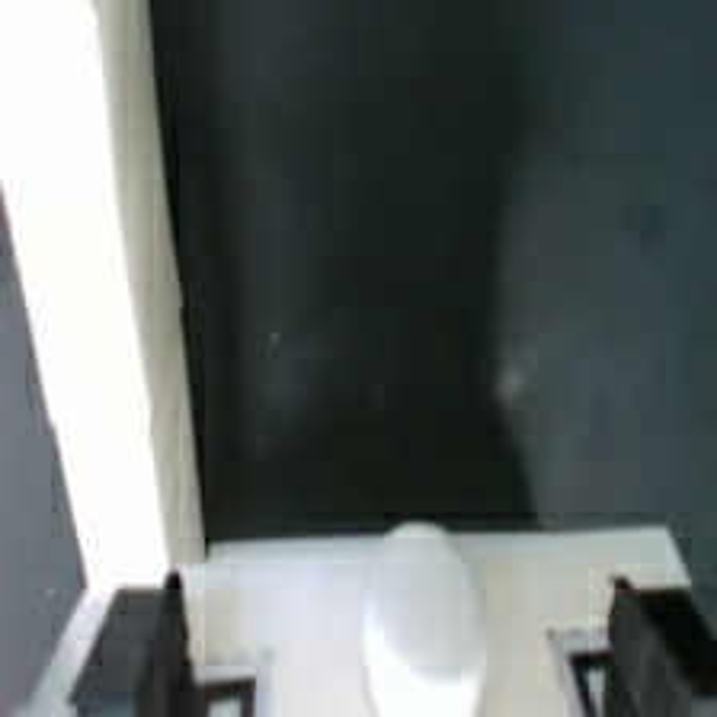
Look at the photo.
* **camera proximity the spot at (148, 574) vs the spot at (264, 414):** The spot at (148, 574).
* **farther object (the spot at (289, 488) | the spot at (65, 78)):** The spot at (289, 488).
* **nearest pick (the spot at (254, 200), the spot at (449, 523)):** The spot at (254, 200).
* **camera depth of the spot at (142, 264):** 4.4 in.
